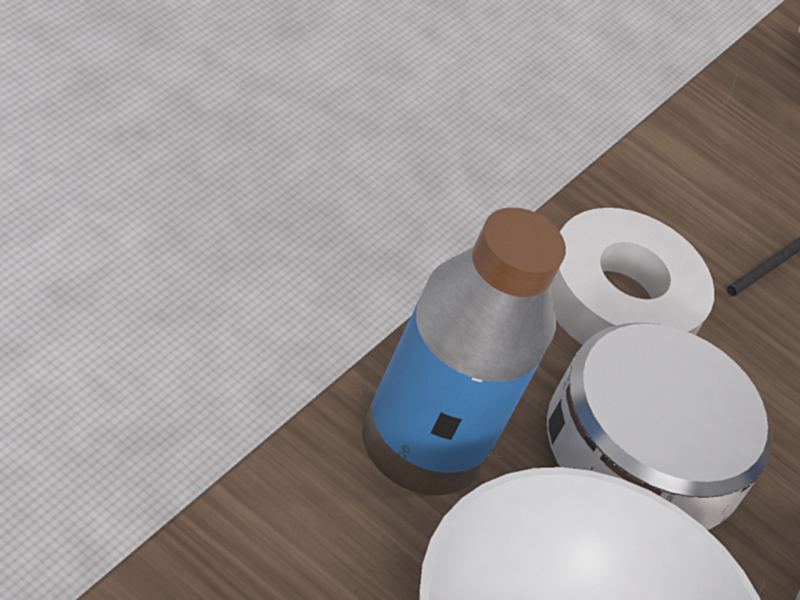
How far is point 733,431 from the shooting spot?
29.94 inches

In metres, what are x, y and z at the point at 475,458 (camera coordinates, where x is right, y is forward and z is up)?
(0.028, 0.731, -0.059)

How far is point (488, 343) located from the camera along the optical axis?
2.231ft

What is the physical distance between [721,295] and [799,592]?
0.521 feet

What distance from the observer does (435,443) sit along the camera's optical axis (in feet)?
2.357

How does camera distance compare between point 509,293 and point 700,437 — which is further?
point 700,437

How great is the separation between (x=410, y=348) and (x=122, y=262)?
124.0 cm

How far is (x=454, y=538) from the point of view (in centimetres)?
68.6

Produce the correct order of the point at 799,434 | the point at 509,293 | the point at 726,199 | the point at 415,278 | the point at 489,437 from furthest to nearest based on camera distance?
the point at 415,278 > the point at 726,199 > the point at 799,434 > the point at 489,437 > the point at 509,293

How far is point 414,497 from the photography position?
29.09 inches

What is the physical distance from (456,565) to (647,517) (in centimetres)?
7.5

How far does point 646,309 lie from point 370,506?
0.522 feet

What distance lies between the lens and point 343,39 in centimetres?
223.0

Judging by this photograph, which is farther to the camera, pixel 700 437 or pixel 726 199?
pixel 726 199

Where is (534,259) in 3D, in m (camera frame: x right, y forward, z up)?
(0.046, 0.668, 0.014)

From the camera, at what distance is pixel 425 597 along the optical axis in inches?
25.67

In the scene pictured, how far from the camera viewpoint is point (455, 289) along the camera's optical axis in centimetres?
68.2
